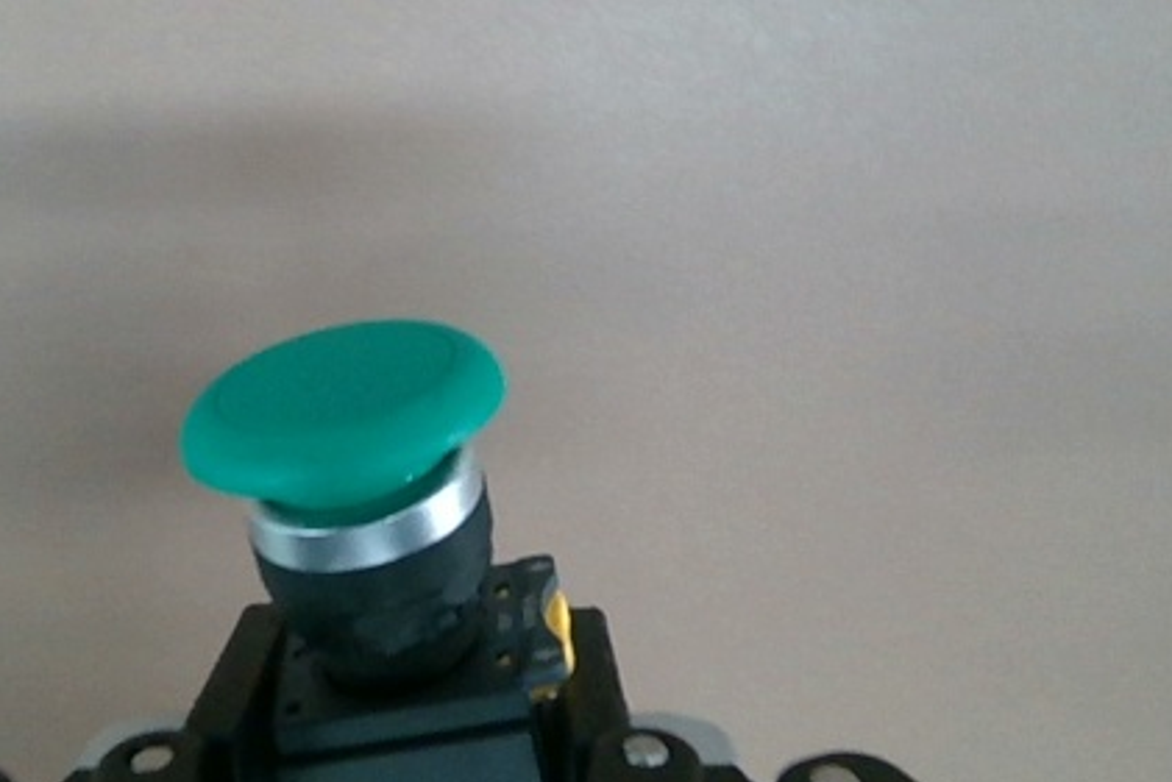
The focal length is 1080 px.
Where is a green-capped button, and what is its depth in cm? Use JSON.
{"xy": [329, 418], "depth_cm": 12.3}
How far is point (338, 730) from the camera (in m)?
0.124
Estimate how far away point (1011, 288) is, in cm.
36.7
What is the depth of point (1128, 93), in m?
0.355
